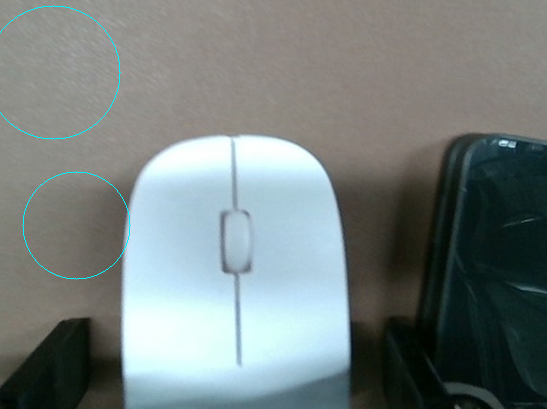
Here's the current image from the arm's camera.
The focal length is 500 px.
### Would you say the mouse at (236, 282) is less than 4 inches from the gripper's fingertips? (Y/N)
Y

